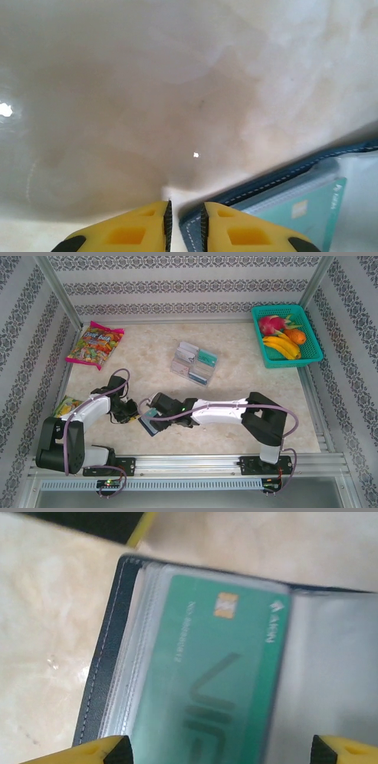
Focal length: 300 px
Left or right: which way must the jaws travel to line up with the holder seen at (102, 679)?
left
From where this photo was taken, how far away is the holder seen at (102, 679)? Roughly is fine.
138 mm
